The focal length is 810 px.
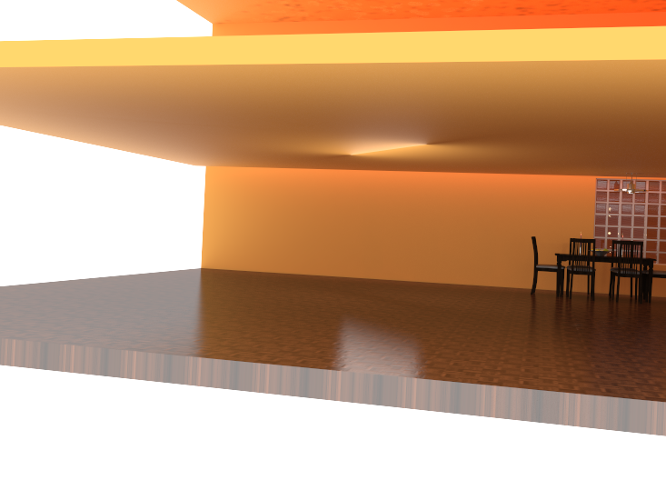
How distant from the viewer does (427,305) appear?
883 centimetres

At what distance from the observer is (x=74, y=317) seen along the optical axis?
6.25 metres

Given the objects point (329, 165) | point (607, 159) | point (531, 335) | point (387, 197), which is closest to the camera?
point (531, 335)

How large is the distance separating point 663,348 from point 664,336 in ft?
2.76

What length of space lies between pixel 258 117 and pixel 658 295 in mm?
7616

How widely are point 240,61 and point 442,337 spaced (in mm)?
2694

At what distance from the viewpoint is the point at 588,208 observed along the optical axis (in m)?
12.2

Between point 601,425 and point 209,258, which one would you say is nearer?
point 601,425

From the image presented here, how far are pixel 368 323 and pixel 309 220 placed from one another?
6.54 metres

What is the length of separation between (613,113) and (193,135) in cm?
442

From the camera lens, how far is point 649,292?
10.7 meters

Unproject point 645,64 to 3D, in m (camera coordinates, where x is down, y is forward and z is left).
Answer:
(-0.96, 4.19, -1.62)

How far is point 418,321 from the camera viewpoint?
23.6ft

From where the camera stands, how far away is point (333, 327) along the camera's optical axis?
253 inches

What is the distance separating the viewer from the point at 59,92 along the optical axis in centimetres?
595

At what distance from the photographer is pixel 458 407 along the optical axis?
435cm

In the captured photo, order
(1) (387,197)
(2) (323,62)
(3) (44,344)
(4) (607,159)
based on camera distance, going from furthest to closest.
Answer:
(1) (387,197), (4) (607,159), (3) (44,344), (2) (323,62)

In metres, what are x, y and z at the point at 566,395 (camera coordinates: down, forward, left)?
(0.74, 4.21, -1.20)

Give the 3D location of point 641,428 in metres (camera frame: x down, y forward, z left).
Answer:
(0.89, 4.13, -1.55)

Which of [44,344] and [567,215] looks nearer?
[44,344]

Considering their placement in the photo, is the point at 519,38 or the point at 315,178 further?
the point at 315,178

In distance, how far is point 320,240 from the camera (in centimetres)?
1322

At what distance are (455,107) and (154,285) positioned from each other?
5004 mm
